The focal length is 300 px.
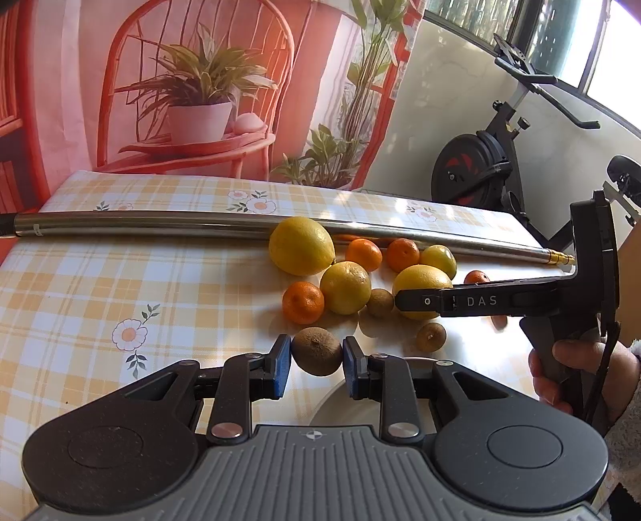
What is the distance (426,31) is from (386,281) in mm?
1368

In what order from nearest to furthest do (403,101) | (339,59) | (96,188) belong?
1. (96,188)
2. (339,59)
3. (403,101)

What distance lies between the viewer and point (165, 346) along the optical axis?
0.207 metres

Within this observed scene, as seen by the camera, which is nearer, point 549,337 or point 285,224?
point 549,337

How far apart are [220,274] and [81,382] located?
0.163 meters

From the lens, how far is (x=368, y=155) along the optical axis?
1018mm

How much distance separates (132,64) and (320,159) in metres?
0.610

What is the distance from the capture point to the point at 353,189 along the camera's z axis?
1103 millimetres

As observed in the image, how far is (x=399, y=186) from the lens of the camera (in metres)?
1.548

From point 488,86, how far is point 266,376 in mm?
1734

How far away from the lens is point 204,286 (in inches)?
10.25

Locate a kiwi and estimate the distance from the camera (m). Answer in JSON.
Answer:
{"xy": [317, 351], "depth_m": 0.141}

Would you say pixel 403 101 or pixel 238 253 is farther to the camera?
pixel 403 101

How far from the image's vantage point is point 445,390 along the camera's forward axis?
77 millimetres

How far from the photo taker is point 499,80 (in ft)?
3.688

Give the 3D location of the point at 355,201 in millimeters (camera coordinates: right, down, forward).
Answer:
(61, -105, 443)

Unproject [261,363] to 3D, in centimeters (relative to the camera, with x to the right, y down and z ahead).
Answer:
(-2.0, 3.4, 10.7)

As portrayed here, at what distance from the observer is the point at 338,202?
430 millimetres
